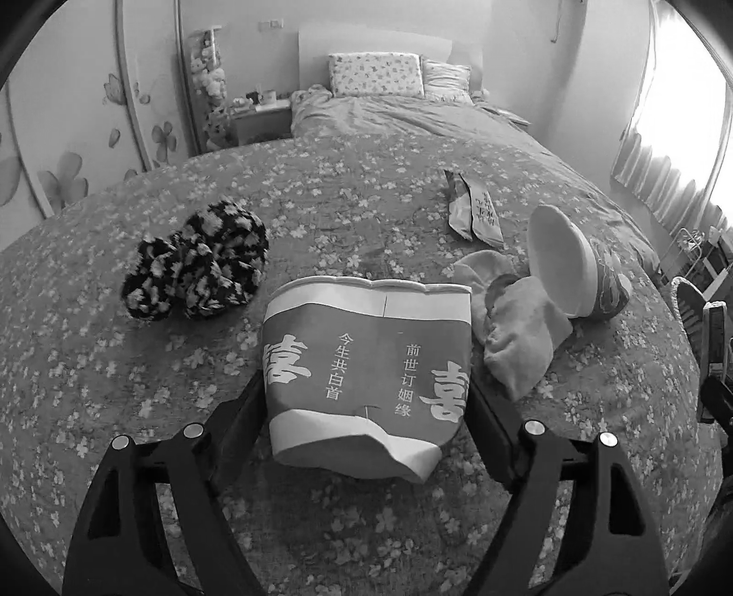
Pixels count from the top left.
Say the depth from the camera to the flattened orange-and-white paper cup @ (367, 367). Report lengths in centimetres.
It's 9.7 cm away.
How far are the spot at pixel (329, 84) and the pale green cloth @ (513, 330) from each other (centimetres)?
It comes to 215.8 cm.
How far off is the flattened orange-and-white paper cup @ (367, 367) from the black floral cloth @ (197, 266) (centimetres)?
Looks like 9.7 cm.
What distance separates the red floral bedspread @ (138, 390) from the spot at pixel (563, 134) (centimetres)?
It's about 337.9 cm.
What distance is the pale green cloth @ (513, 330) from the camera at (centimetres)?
Estimated at 11.7 cm.
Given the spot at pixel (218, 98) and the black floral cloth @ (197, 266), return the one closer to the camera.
Pretty sure it's the black floral cloth @ (197, 266).
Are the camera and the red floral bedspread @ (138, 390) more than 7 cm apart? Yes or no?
Yes.
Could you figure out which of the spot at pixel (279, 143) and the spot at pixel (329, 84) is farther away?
The spot at pixel (329, 84), I'd say.
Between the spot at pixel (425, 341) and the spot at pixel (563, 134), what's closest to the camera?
The spot at pixel (425, 341).
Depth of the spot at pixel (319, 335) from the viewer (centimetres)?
It's about 10.2 cm away.
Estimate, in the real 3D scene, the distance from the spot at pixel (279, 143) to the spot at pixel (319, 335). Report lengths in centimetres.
31.4 cm
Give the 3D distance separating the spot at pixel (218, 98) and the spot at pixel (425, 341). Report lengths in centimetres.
My estimate is 222.4 cm.
